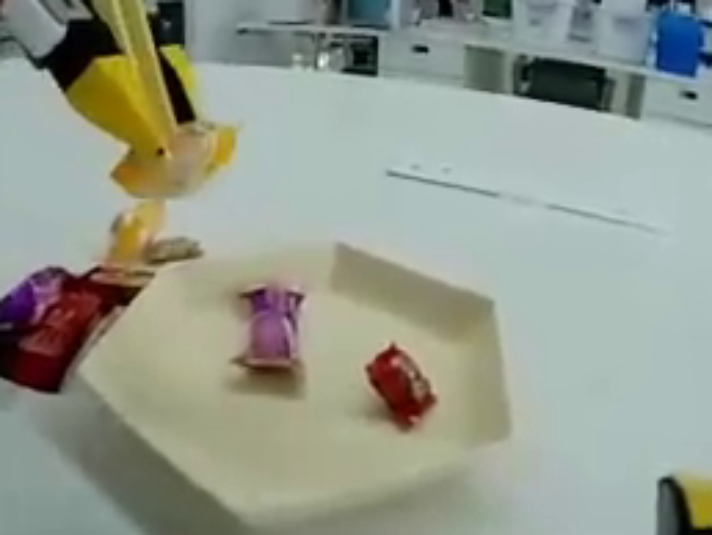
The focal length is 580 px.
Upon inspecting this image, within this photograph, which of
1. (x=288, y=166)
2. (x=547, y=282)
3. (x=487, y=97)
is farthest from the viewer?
(x=487, y=97)

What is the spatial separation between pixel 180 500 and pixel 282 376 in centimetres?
9.3

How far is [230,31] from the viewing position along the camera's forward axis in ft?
9.631

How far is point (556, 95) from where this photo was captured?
3.155 m

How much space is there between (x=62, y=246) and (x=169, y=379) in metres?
0.212

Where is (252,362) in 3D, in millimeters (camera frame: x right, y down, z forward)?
(-53, 50, 294)

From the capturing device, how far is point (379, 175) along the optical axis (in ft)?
2.020

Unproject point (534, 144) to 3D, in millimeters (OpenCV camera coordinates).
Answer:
(254, -171, 782)

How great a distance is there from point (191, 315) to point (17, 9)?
200 mm

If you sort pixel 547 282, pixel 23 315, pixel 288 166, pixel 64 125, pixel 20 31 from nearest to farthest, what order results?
pixel 20 31
pixel 23 315
pixel 547 282
pixel 288 166
pixel 64 125

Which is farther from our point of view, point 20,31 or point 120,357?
point 120,357

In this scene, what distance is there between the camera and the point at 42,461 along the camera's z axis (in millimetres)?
231

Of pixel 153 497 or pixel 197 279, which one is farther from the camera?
pixel 197 279

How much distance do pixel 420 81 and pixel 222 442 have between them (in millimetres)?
2390

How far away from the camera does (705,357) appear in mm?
331

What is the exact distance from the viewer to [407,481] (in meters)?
0.208

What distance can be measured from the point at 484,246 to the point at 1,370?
366mm

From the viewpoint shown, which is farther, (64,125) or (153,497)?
(64,125)

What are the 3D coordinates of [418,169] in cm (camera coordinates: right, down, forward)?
(7.0, -10.9, 64.0)

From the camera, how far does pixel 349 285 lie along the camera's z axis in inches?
14.62

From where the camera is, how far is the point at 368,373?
0.913ft

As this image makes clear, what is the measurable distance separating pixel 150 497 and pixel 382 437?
0.108 m

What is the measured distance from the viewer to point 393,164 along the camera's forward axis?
655mm
